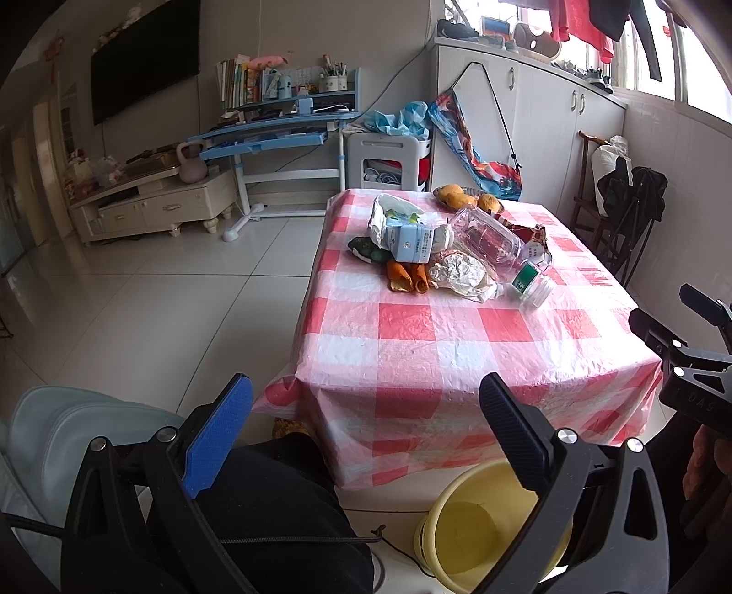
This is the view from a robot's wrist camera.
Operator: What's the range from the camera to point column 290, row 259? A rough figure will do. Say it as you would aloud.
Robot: One hundred nineteen centimetres
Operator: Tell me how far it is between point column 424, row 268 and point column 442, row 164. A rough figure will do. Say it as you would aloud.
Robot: One hundred thirteen centimetres
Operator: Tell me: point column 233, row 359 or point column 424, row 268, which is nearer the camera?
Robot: Point column 424, row 268
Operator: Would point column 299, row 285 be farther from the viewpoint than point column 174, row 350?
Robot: Yep
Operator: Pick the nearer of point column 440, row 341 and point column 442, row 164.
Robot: Point column 440, row 341
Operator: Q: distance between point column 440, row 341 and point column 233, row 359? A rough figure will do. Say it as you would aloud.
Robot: Seventy centimetres
